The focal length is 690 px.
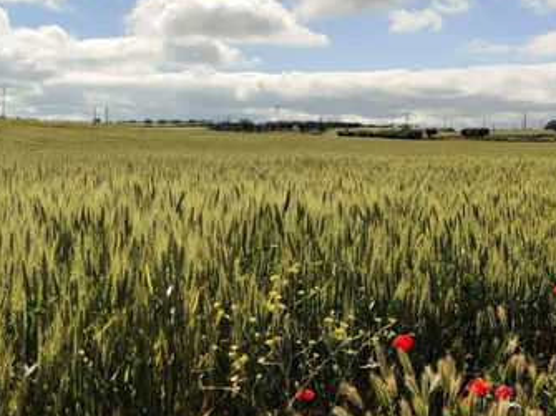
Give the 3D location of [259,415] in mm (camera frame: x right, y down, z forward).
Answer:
(-90, 933, 3205)

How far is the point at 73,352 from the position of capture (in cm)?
238

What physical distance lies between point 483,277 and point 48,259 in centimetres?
302

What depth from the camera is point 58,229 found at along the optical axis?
13.1ft

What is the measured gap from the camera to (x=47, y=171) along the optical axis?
10336mm

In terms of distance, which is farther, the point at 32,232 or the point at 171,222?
the point at 171,222

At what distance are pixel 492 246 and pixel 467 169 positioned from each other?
945 cm

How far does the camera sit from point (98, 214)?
4.55 meters

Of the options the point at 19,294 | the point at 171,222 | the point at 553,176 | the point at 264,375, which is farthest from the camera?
the point at 553,176

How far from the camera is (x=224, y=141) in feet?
190

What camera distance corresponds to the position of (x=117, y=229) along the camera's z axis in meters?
3.87

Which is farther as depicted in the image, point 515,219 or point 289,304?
point 515,219

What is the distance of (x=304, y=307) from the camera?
3.78 m

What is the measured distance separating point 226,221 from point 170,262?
1.28m

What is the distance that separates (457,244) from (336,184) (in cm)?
325

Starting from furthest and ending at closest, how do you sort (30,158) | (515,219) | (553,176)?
(30,158), (553,176), (515,219)

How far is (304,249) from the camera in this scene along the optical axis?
13.8 feet

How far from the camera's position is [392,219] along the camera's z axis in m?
5.46

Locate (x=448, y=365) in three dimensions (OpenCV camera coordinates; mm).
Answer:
(753, 697, 3206)

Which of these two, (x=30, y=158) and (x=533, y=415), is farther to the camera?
(x=30, y=158)

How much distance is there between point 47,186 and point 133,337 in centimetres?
421

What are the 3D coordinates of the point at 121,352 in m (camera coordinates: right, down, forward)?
(-0.62, 0.56, 2.73)

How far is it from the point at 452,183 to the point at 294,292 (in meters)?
6.84
